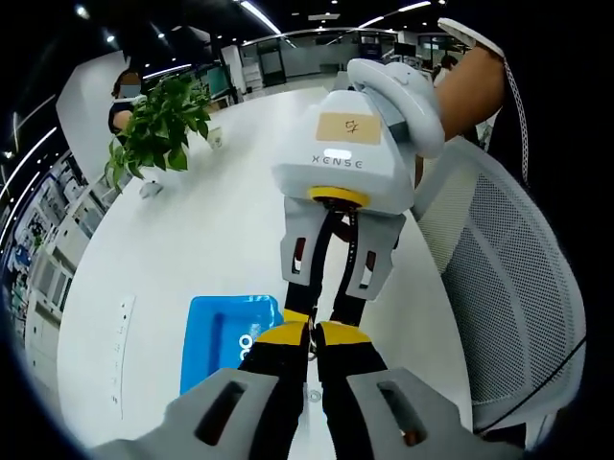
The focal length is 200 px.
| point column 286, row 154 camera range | 7.9 centimetres |
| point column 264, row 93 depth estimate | 414.1 centimetres |
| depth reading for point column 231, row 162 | 57.2 centimetres |
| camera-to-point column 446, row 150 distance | 26.3 centimetres |
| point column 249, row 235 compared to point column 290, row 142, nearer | point column 290, row 142 |
